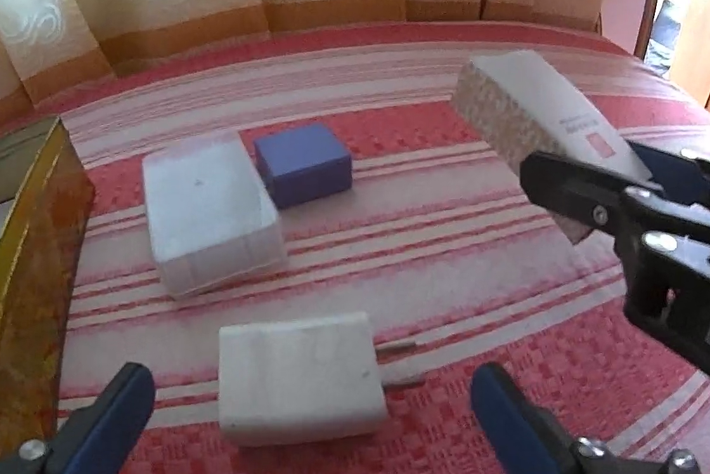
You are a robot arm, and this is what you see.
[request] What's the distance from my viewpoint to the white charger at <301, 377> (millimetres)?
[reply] about 105 mm
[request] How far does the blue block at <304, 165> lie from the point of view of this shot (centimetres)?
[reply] about 17 cm
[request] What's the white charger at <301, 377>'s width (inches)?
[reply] about 2 in
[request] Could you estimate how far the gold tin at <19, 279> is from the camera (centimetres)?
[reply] about 11 cm
